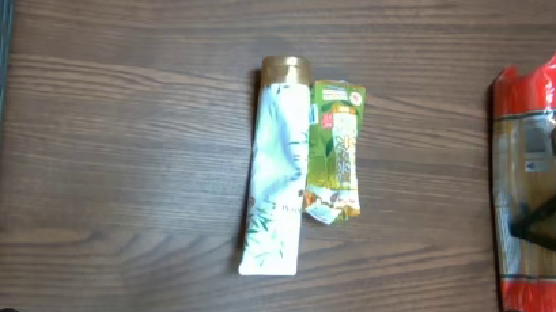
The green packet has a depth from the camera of 432 mm.
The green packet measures 44 mm across.
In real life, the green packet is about 139 mm long.
